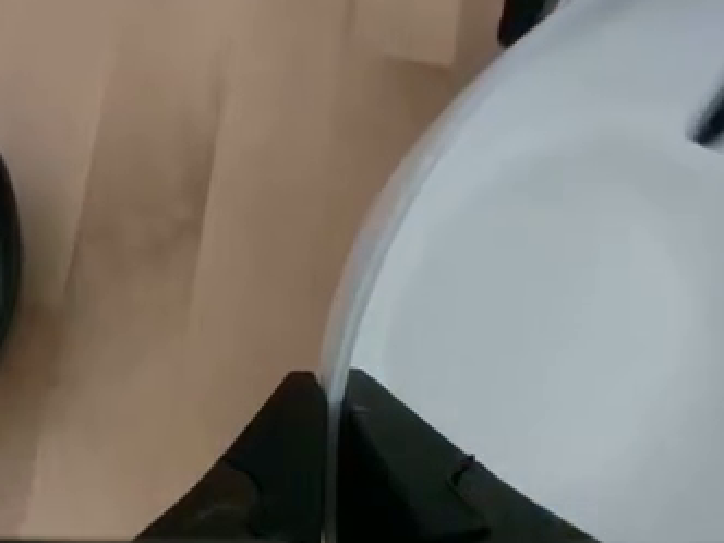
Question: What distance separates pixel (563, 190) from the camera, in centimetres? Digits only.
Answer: 14.3

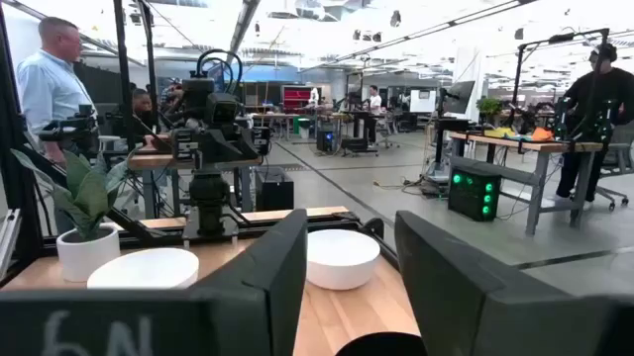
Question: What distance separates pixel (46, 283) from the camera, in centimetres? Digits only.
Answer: 59.2

